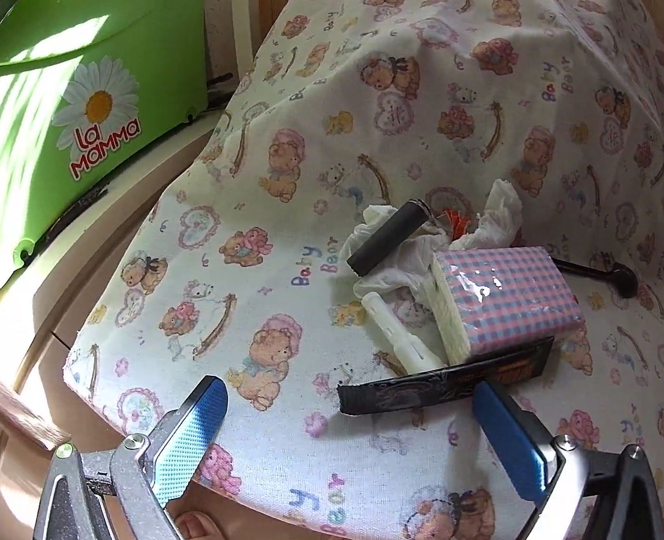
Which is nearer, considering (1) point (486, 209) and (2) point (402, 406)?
(2) point (402, 406)

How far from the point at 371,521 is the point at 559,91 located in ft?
0.838

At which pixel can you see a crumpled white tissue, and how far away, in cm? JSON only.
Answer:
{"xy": [398, 256], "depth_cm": 15.4}

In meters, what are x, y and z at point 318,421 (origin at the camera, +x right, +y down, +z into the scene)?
(-0.006, 0.061, 0.107)

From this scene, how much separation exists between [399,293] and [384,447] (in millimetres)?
79

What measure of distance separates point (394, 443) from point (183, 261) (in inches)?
6.33

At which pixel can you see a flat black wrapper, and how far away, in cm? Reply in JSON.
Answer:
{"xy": [446, 381], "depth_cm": 10.1}

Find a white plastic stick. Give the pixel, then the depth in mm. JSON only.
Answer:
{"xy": [398, 338], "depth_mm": 126}

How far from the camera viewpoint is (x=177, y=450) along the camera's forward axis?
0.228 ft

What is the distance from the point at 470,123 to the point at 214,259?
0.609 ft

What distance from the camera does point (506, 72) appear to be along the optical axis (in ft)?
0.440

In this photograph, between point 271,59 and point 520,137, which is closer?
point 520,137

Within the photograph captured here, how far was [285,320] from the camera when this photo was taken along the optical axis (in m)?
0.143

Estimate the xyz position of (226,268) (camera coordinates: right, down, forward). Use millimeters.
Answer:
(-64, -2, 170)

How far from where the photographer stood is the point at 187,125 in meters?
0.347

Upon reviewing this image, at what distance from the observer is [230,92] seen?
38.6 cm

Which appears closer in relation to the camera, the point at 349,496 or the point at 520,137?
the point at 349,496

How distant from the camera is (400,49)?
0.470 ft

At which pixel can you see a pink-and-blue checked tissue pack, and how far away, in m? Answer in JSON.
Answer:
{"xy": [503, 295], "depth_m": 0.111}

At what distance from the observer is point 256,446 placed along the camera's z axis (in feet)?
0.326

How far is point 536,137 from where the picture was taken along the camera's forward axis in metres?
0.144

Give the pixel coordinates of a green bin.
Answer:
[87,94]
